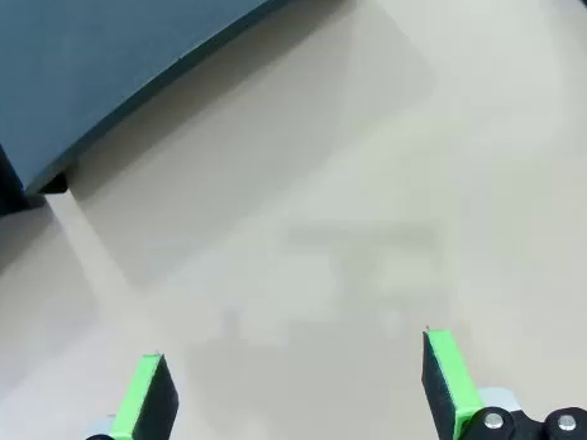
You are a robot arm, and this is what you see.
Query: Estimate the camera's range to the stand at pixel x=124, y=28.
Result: About 202 millimetres.
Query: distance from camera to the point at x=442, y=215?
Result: About 240 millimetres.
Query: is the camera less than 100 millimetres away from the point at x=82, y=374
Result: No.
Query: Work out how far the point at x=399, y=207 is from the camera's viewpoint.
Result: About 244 millimetres.
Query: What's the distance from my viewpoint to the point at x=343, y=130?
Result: About 253 millimetres.
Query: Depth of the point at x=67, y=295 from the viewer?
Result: About 266 millimetres.
